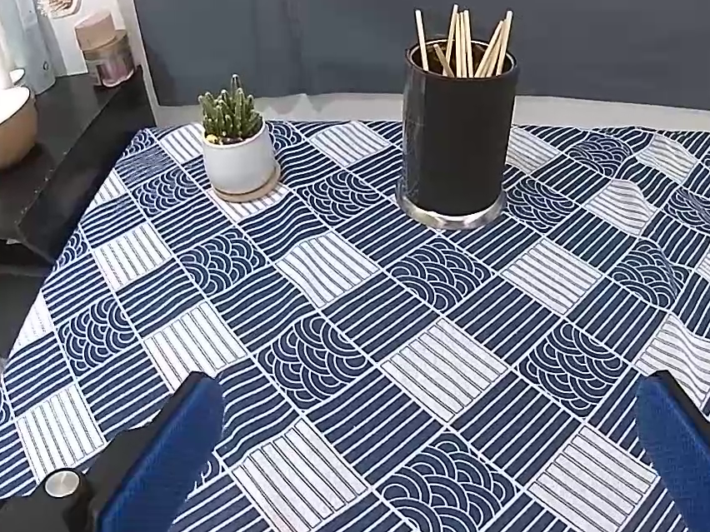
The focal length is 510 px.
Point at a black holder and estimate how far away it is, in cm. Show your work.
Pixel: (458, 136)
Edge pixels: (403, 134), (507, 144)
Size in pixels = √((507 − 403)² + (144 − 134)²) = 104 px
Actual size ≈ 10.0 cm
Distance from the camera = focal length × actual size ÷ size in pixels = 510 × 10.0 ÷ 104 = 49.0 cm
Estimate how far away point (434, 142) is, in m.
0.468
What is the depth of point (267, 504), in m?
0.307
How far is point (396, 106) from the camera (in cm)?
73.0
